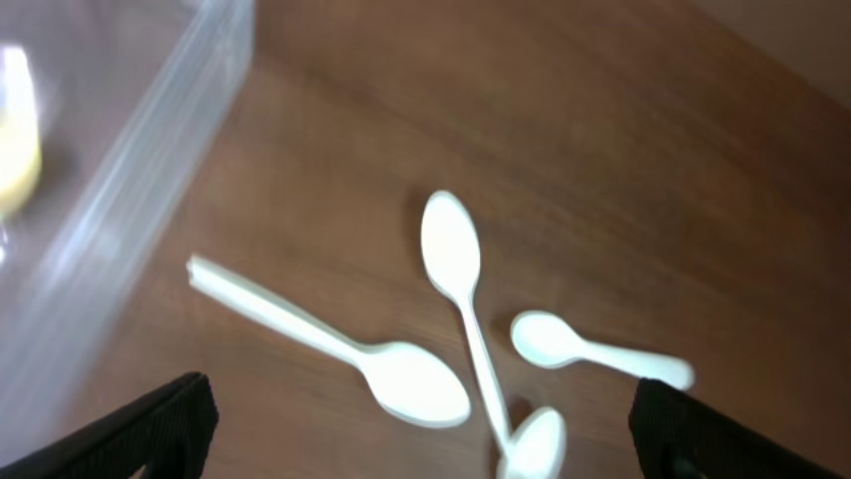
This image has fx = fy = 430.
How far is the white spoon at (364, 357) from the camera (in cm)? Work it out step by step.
Real span ≈ 17.6 cm
Edges: (190, 261), (468, 415)
Span in pixels = √((468 - 190)² + (415 - 261)²) = 318 px
Distance = focal length × real span / span in pixels = 430 × 17.6 / 318 = 23.8 cm
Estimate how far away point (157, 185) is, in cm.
22.3
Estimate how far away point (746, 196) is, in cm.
37.5
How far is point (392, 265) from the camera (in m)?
0.259
